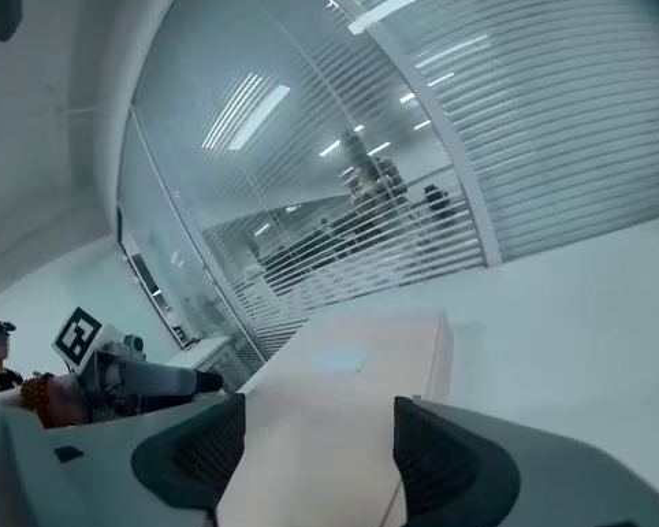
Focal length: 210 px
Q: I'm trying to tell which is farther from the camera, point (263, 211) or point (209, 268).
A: point (209, 268)
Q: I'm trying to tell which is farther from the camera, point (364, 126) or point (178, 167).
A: point (178, 167)
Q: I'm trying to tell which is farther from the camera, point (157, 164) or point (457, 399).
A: point (157, 164)
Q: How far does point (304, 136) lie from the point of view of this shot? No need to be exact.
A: 21 in
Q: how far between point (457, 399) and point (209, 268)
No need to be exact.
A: 44 in
